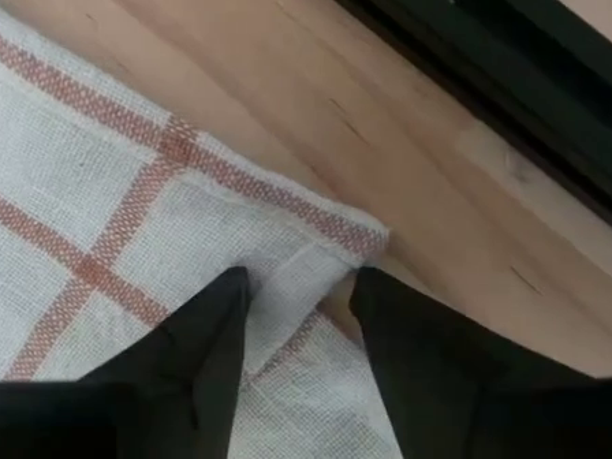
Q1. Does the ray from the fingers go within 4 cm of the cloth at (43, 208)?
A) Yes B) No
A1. B

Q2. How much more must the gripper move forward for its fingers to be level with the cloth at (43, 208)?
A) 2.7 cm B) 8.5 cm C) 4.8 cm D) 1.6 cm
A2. A

